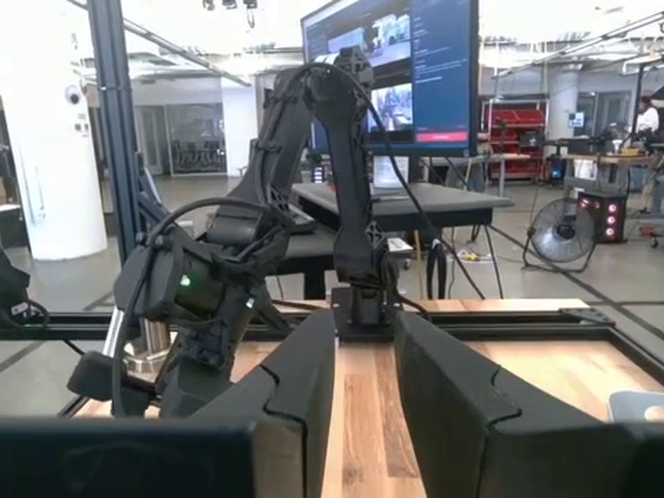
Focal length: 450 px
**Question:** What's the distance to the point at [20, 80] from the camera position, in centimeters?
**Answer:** approximately 346.1 cm

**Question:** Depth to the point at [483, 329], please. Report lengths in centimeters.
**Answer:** approximately 73.1 cm

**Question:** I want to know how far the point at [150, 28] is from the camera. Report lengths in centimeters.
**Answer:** approximately 464.9 cm

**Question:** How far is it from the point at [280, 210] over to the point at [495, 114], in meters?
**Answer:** approximately 5.539 m

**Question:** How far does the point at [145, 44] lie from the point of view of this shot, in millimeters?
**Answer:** approximately 4674 mm

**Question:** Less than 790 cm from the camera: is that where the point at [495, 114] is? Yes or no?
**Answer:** yes

